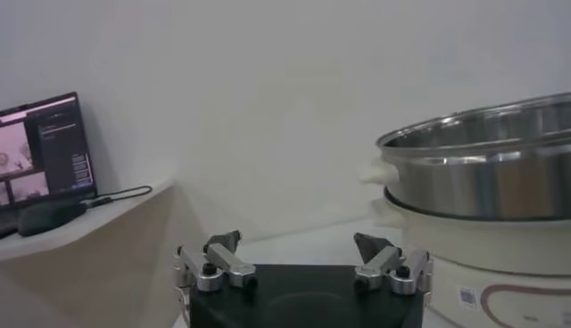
Input: Depth estimate for the spot at pixel (42, 174), please. No need to be exact.
Output: 0.71 m
Input: Depth estimate for the spot at pixel (484, 189), please. No need to be exact.
Output: 0.26 m
Input: Depth estimate for the spot at pixel (117, 199), please. No need to be exact.
Output: 0.58 m
Input: Depth estimate for the spot at pixel (411, 28), please. No need to be exact.
Output: 0.64 m
Input: Depth estimate for the spot at pixel (523, 13), please. No need to be exact.
Output: 0.62 m
Input: Depth estimate for the spot at pixel (381, 27), please. No need to be exact.
Output: 0.64 m
Input: Estimate the distance from the camera to the spot at pixel (508, 225). No need to be exact.
Output: 0.26 m
